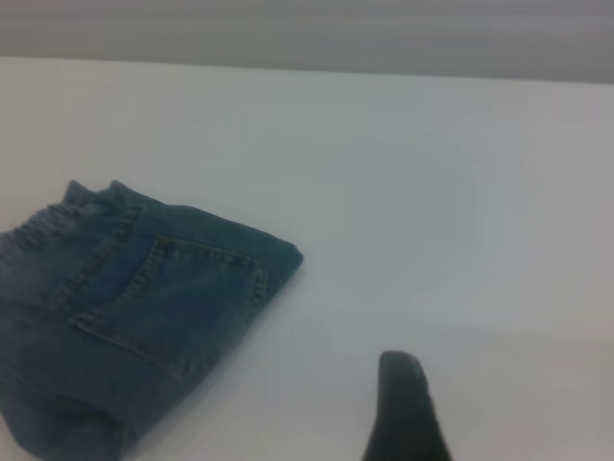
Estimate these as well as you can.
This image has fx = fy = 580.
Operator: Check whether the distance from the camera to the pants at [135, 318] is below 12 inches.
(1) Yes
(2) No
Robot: (2)
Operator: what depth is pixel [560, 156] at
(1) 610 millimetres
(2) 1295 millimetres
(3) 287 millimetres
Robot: (1)
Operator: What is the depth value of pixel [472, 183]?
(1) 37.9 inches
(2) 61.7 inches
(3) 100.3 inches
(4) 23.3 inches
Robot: (4)
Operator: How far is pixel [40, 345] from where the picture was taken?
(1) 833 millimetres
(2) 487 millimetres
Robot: (2)
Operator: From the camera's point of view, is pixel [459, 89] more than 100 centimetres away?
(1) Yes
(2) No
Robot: (2)
